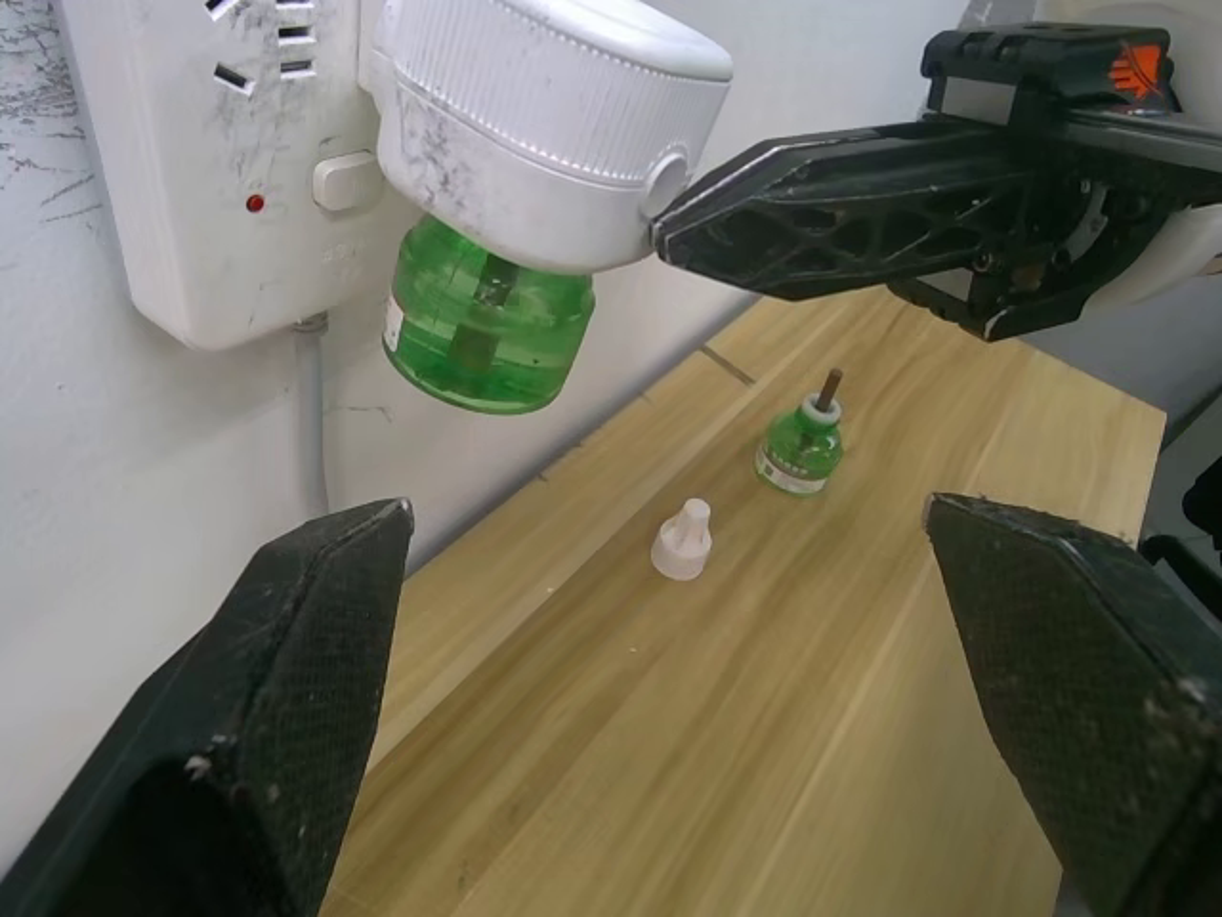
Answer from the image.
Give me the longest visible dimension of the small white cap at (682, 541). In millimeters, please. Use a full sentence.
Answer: At full length, the small white cap at (682, 541) measures close to 41 millimeters.
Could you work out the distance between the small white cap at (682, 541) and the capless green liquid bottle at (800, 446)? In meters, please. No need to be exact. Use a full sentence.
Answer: The real-world distance between the small white cap at (682, 541) and the capless green liquid bottle at (800, 446) is approximately 0.09 meters.
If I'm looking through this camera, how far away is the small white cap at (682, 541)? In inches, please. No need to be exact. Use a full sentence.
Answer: Looking through the camera, the small white cap at (682, 541) is about 14 inches away.
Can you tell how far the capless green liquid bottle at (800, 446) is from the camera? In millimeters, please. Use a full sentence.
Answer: The capless green liquid bottle at (800, 446) has a depth from the camera of 392 millimeters.
